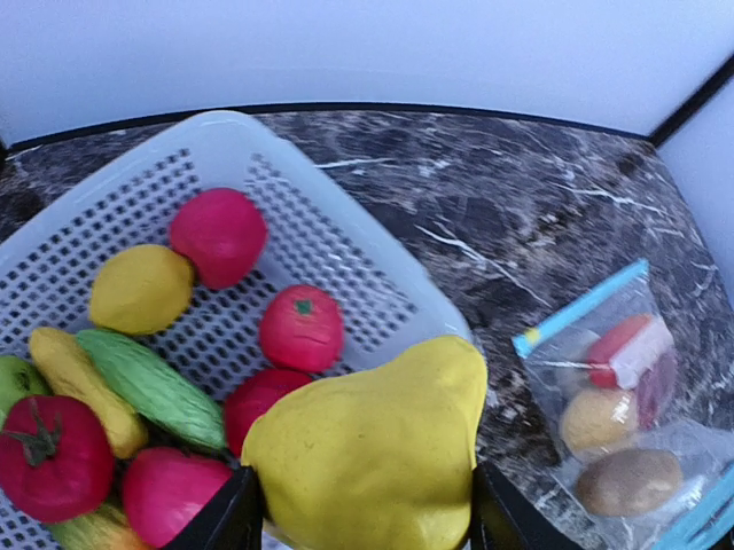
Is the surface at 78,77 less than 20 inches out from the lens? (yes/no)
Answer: Yes.
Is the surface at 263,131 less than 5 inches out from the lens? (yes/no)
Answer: No.
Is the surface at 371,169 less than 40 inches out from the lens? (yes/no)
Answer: Yes.
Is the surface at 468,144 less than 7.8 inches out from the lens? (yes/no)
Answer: No.
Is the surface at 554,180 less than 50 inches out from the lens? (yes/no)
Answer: Yes.
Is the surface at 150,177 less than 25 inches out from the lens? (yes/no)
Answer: Yes.
